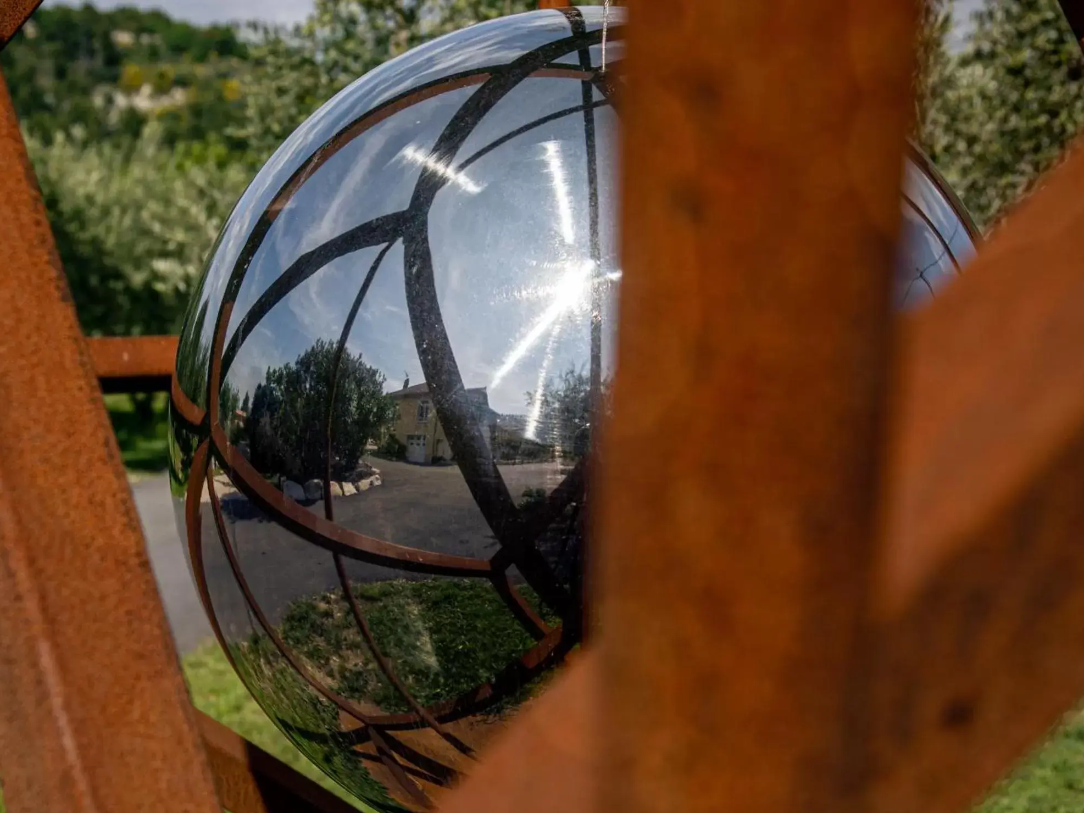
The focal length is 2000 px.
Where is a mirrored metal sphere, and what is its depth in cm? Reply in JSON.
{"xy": [420, 393], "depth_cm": 188.5}
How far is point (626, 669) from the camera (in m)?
1.07
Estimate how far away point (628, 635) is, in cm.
106.4
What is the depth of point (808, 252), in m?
1.03
